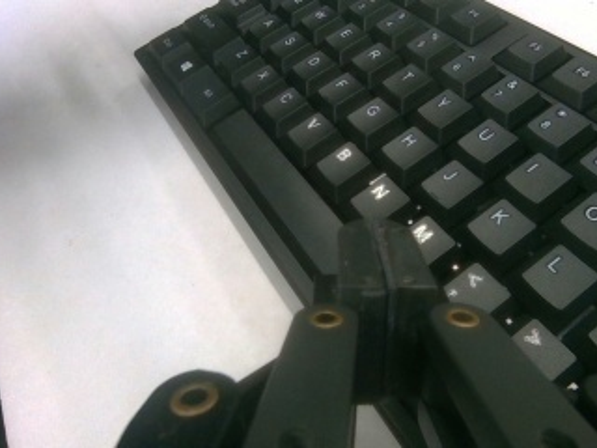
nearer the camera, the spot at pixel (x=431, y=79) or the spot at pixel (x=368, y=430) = spot at pixel (x=368, y=430)
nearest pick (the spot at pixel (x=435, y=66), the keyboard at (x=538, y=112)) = keyboard at (x=538, y=112)
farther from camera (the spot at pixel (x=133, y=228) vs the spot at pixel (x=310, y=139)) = spot at pixel (x=133, y=228)
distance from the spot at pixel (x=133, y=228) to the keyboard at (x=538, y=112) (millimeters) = 150
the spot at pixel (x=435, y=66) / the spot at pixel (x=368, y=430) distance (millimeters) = 122
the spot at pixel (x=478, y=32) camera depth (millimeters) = 145
